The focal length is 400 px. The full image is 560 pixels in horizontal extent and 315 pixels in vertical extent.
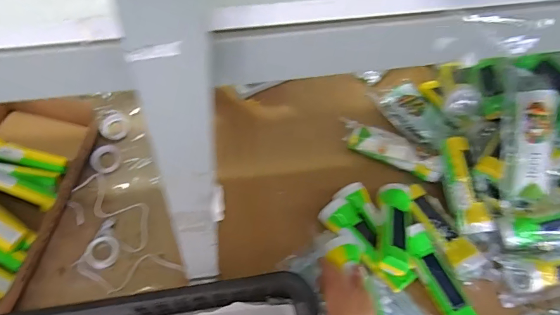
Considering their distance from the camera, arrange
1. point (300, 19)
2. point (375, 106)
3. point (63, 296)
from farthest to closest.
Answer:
point (375, 106) > point (63, 296) > point (300, 19)

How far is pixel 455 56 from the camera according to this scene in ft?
0.963

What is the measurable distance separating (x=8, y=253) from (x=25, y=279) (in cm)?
5.1

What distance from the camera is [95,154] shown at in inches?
29.41

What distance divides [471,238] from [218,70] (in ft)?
2.056

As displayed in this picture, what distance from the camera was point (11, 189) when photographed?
63.0cm

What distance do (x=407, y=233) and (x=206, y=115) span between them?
1.661ft

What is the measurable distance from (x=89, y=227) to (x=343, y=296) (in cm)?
47.0

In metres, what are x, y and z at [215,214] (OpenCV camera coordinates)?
(-0.054, 0.047, 0.319)

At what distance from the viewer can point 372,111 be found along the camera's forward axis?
87.9cm

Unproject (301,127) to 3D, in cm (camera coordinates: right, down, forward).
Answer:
(3.8, -5.9, 83.9)

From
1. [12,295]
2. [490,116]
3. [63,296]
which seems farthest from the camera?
[490,116]

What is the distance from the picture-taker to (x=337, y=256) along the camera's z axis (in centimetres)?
60.4

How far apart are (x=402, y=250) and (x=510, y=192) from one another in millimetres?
214

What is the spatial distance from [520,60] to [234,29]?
719mm

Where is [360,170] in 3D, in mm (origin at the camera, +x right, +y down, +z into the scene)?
(148, 28, 800)

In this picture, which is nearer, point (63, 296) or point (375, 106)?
point (63, 296)

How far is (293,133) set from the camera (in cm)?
83.0

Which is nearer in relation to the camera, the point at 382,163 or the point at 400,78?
the point at 382,163

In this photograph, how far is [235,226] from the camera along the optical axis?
2.324 feet

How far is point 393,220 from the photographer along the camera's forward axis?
26.38 inches

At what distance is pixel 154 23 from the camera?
17.3 centimetres

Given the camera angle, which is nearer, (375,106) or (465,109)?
(465,109)
